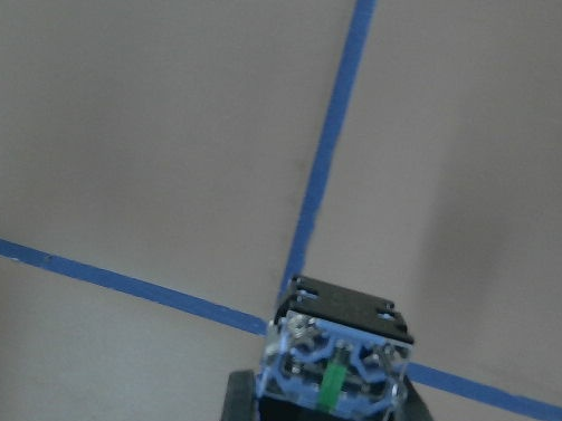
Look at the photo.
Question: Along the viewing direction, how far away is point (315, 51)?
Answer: Around 27.0 centimetres.

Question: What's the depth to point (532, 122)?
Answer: About 25.7 centimetres.

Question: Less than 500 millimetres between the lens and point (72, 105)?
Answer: yes

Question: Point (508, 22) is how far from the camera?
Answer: 25.6 centimetres, roughly.

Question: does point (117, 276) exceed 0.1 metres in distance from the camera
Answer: yes

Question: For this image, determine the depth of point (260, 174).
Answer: Roughly 27.9 centimetres from the viewpoint.

